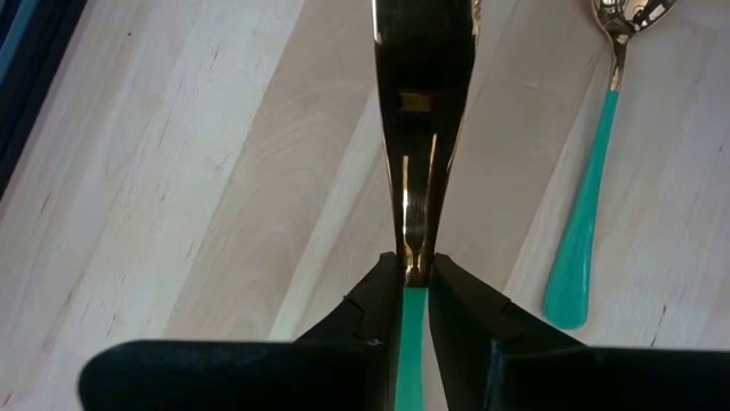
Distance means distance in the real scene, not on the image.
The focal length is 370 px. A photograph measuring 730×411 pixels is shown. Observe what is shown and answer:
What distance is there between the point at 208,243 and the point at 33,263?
0.287 feet

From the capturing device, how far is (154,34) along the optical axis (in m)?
0.180

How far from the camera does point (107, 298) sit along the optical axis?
0.178 metres

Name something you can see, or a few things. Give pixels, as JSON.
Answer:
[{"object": "teal-handled knife", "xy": [406, 341]}]

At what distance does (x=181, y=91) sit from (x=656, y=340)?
0.257 m

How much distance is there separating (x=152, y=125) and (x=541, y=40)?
19.4cm

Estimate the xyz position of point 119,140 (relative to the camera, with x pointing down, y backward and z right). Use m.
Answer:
(-0.033, -0.179, -0.122)

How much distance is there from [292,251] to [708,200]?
20.0cm

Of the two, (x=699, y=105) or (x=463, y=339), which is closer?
(x=463, y=339)

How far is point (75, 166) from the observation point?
0.589 ft

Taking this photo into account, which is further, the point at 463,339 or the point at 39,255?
the point at 39,255

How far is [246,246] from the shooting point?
0.178m

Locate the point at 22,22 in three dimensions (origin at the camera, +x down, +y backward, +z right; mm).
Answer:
(-84, -165, -156)

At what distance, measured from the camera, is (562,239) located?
0.571 ft

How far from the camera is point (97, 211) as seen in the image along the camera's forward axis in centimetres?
17.9

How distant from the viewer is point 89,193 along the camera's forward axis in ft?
0.588

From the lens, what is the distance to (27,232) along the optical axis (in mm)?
179
